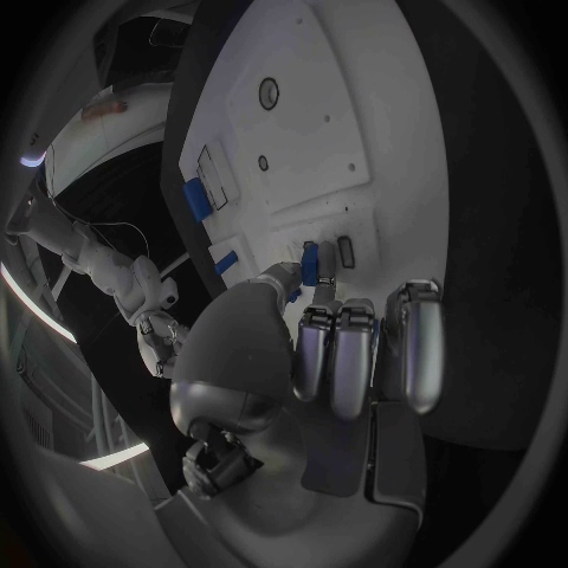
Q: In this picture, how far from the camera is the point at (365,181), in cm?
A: 8.9
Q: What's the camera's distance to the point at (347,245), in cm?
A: 12.2
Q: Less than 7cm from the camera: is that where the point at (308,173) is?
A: Nope
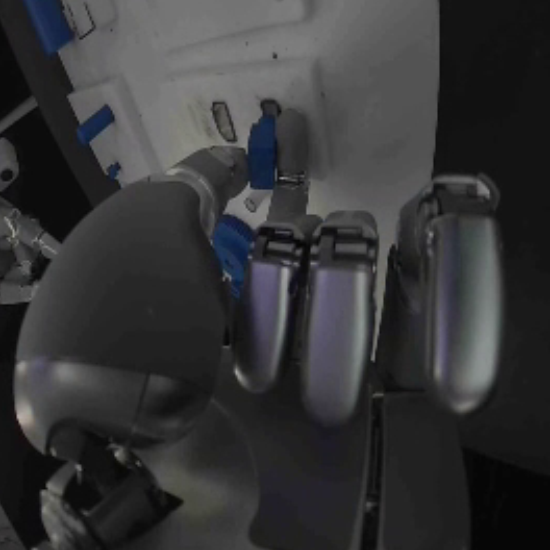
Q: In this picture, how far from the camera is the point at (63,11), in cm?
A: 16.4
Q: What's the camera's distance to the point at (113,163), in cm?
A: 28.9
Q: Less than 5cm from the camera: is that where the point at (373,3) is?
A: Nope
